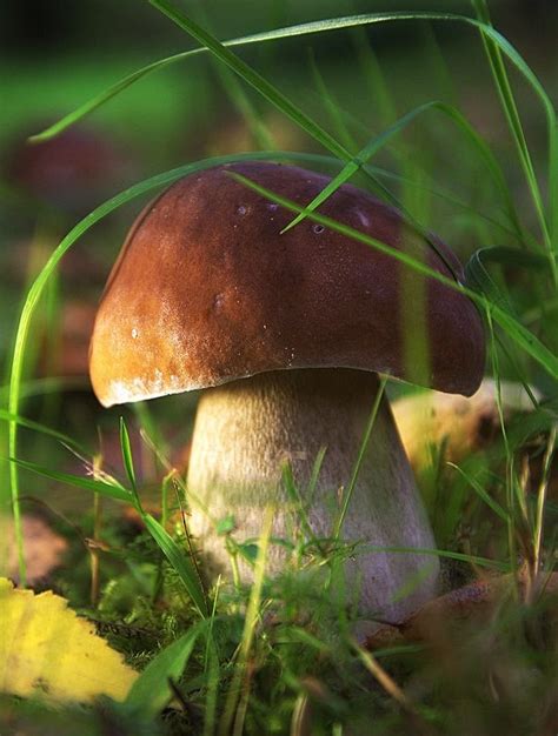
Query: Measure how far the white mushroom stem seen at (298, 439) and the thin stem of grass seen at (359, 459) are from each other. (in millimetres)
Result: 46 millimeters
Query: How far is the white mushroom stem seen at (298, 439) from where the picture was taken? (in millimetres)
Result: 365 millimeters
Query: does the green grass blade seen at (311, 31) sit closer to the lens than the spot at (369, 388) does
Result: Yes
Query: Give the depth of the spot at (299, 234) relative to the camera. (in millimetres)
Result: 337 millimeters
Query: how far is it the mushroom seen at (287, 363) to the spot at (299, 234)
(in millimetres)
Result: 33 millimeters
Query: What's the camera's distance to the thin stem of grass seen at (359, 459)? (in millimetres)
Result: 321 millimeters
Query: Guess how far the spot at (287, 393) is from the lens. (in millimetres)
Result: 365 millimeters
